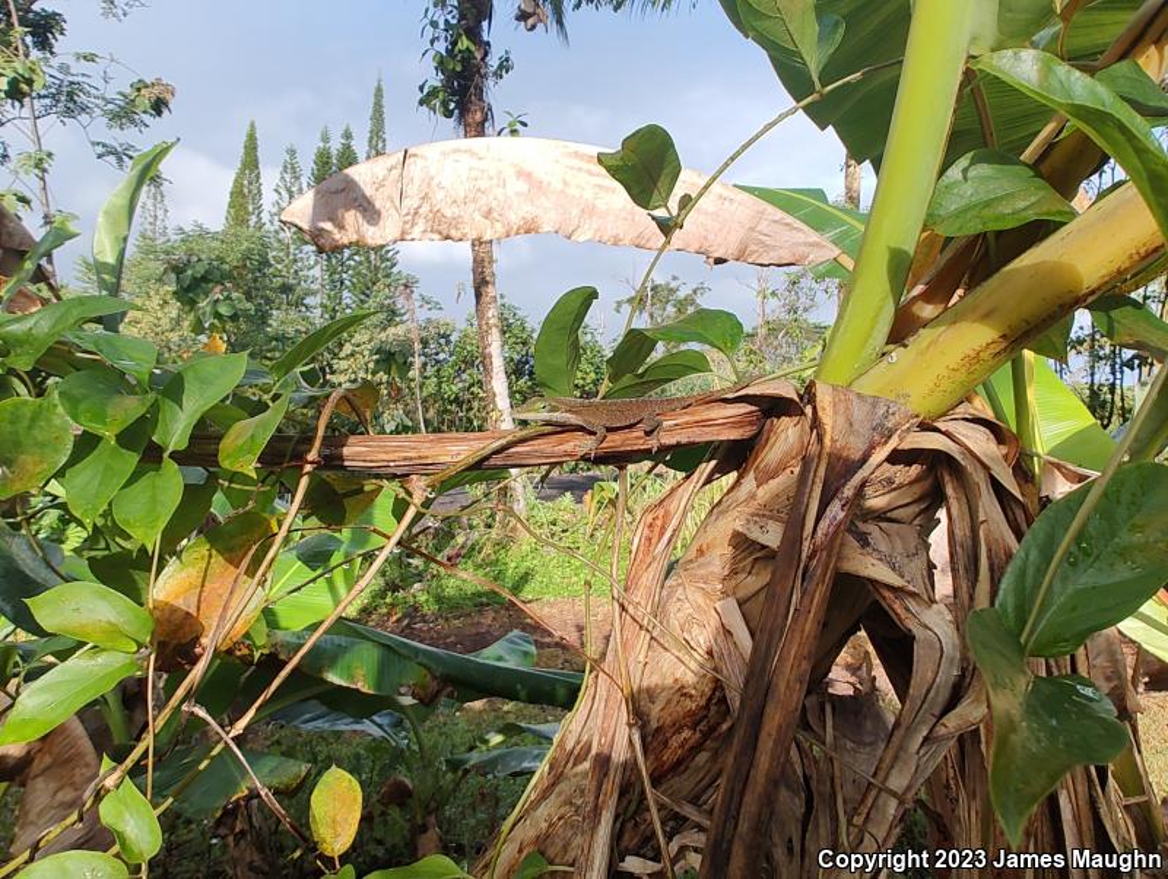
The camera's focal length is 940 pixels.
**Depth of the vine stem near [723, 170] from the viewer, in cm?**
53.0

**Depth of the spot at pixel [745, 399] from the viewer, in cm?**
48.3

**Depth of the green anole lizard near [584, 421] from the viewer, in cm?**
45.8

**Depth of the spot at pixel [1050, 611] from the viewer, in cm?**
34.3

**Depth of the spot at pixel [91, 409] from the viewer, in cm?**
41.3

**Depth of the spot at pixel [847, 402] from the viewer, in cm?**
46.0

